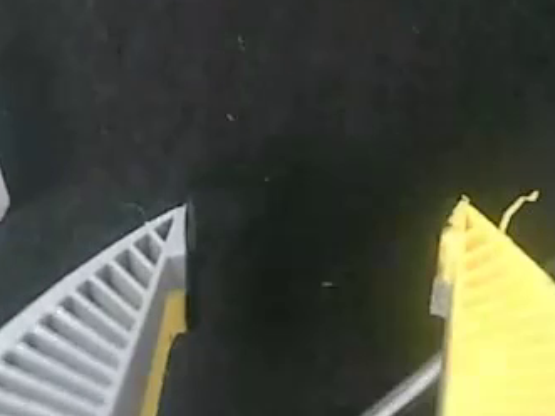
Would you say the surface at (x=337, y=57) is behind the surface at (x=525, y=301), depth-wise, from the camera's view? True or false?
true
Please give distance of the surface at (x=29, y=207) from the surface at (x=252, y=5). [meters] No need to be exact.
0.06
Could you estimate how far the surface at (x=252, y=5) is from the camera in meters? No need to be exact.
0.14
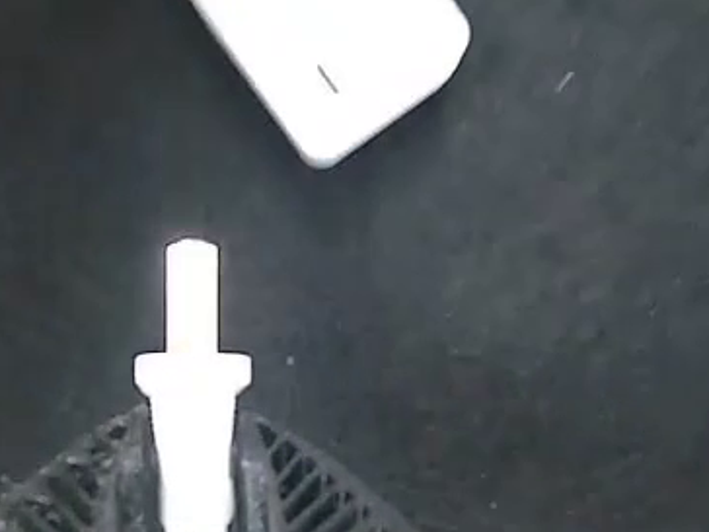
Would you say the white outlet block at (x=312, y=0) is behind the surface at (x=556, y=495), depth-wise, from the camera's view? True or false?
false
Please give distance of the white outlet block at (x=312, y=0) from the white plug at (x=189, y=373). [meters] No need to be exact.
0.06
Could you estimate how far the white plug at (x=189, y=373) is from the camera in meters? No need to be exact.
0.11
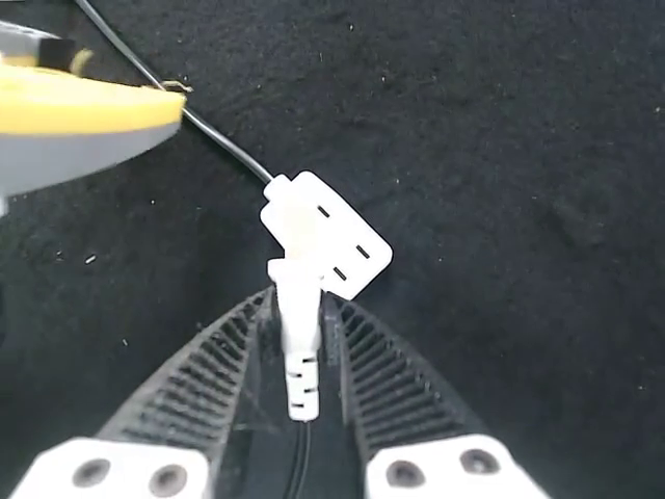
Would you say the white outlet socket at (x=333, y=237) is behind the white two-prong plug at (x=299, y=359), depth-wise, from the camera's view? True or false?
true
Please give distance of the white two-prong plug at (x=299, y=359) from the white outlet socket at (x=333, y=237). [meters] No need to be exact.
0.07
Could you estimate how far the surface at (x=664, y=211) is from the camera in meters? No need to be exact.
0.20
